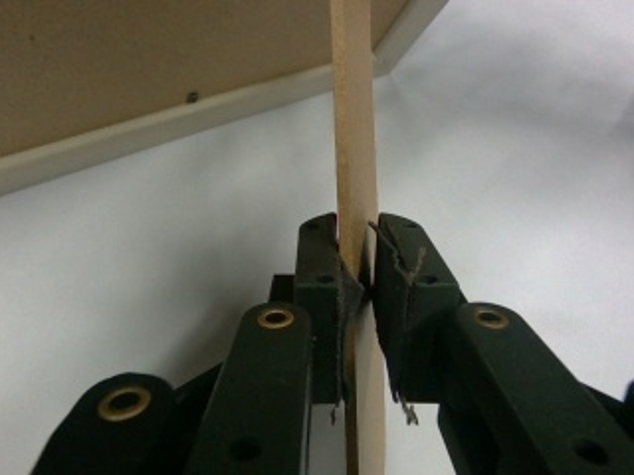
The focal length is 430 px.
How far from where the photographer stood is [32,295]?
6.06 inches

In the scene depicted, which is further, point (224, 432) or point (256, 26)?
point (256, 26)

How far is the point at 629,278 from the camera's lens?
0.645ft

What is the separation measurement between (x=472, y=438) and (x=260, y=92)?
0.592ft

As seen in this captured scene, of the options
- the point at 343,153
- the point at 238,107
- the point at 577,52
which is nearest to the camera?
the point at 343,153

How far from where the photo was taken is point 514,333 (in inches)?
2.71

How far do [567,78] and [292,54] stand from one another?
0.629 ft

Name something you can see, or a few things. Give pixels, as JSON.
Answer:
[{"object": "stand", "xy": [353, 149]}]

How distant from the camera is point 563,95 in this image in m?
0.266

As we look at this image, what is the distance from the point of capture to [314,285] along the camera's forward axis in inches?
3.11

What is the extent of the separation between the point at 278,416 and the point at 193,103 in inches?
6.81

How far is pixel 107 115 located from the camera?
0.574ft

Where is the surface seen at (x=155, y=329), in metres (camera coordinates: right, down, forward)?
(-0.058, 0.033, 0.154)

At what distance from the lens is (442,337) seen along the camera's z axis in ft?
0.253

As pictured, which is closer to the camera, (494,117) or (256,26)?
(256,26)

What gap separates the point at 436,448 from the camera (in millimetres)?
145

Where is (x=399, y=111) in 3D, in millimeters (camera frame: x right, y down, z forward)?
(45, -69, 235)

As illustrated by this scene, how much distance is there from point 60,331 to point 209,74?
4.60 inches
